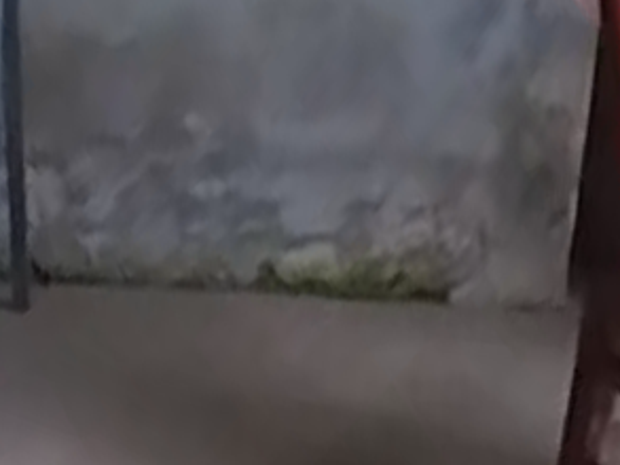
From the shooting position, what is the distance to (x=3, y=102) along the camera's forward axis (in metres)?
1.674

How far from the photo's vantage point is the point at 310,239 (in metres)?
2.344

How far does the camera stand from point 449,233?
2.401m

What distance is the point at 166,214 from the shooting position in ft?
7.097

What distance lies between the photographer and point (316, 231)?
92.64 inches

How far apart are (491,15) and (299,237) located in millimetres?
409

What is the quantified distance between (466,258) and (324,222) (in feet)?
0.718

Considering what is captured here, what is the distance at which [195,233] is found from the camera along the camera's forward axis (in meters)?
2.199

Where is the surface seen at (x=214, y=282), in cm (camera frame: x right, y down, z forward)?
(-13.6, 7.1, 231.4)

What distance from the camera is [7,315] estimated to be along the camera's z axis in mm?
2177

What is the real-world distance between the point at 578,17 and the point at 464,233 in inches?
13.67

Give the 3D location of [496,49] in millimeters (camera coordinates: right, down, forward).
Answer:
(259, -254, 2303)

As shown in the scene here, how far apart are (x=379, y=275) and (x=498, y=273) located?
0.180 m

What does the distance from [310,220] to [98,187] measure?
0.316m

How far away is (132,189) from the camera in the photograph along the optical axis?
2281mm

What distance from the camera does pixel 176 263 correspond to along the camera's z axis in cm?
225.9

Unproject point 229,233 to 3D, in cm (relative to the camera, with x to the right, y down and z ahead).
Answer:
(-11.2, 0.2, 225.9)
